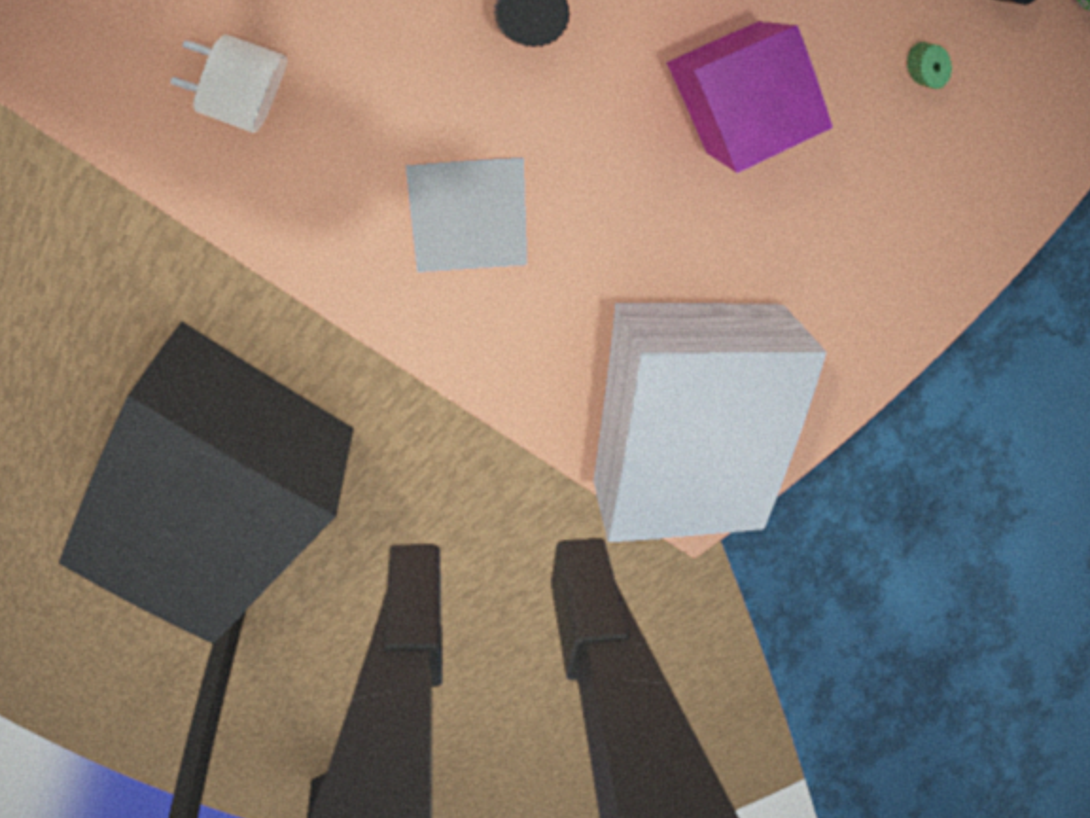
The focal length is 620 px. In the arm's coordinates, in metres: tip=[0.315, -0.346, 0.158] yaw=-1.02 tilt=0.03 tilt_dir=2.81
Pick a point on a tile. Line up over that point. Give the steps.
Tile: pixel (468, 214)
Spot straight below the gripper: (471, 218)
Gap right in the picture ≈ -0.001 m
Gap up in the picture ≈ 0.002 m
Picture right, in the arm's axes = (cos(yaw), sin(yaw)) = (cos(-1.02), sin(-1.02)) = (0.523, -0.852)
Picture up, in the arm's axes = (-sin(yaw), cos(yaw)) = (0.852, 0.523)
Move = gap right × picture right + gap up × picture up = -0.001 × (0.523, -0.852) + 0.002 × (0.852, 0.523) = (0.001, 0.002) m
New position = tip + move = (0.315, -0.346) + (0.001, 0.002) = (0.316, -0.344) m
Distance to move = √(0.001² + 0.002²) = 0.002 m
Lined up before moving (within 0.02 m)? 0.002 < 0.02, so yes
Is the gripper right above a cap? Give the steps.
Cap: pixel (532, 12)
Spot straight below the gripper: (471, 218)
Gap right in the picture ≈ 0.025 m
Gap up in the picture ≈ 0.103 m
Picture right, in the arm's axes = (cos(yaw), sin(yaw)) = (cos(-1.02), sin(-1.02)) = (0.523, -0.852)
Picture up, in the arm's axes = (-sin(yaw), cos(yaw)) = (0.852, 0.523)
Move = gap right × picture right + gap up × picture up = 0.025 × (0.523, -0.852) + 0.103 × (0.852, 0.523) = (0.101, 0.033) m
New position = tip + move = (0.315, -0.346) + (0.101, 0.033) = (0.416, -0.313) m
Distance to move = √(0.101² + 0.033²) = 0.106 m
Lined up (within 0.02 m)? 0.106 ≥ 0.02, so no
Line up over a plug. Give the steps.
Plug: pixel (235, 82)
Spot straight below the gripper: (471, 218)
Gap right in the picture ≈ -0.106 m
Gap up in the picture ≈ 0.077 m
Picture right, in the arm's axes = (cos(yaw), sin(yaw)) = (cos(-1.02), sin(-1.02)) = (0.523, -0.852)
Picture up, in the arm's axes = (-sin(yaw), cos(yaw)) = (0.852, 0.523)
Move = gap right × picture right + gap up × picture up = -0.106 × (0.523, -0.852) + 0.077 × (0.852, 0.523) = (0.010, 0.131) m
New position = tip + move = (0.315, -0.346) + (0.010, 0.131) = (0.325, -0.215) m
Distance to move = √(0.010² + 0.131²) = 0.131 m
Lined up before moving (within 0.02 m)? 0.131 ≥ 0.02, so no
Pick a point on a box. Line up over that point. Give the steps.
Box: pixel (701, 417)
Spot straight below the gripper: (471, 218)
Gap right in the picture ≈ 0.120 m
Gap up in the picture ≈ -0.085 m
Picture right, in the arm's axes = (cos(yaw), sin(yaw)) = (cos(-1.02), sin(-1.02)) = (0.523, -0.852)
Picture up, in the arm's axes = (-sin(yaw), cos(yaw)) = (0.852, 0.523)
Move = gap right × picture right + gap up × picture up = 0.120 × (0.523, -0.852) + (-0.085) × (0.852, 0.523) = (-0.010, -0.147) m
New position = tip + move = (0.315, -0.346) + (-0.010, -0.147) = (0.305, -0.493) m
Distance to move = √((-0.010)² + (-0.147)²) = 0.147 m
Lined up before moving (within 0.02 m)? 0.147 ≥ 0.02, so no
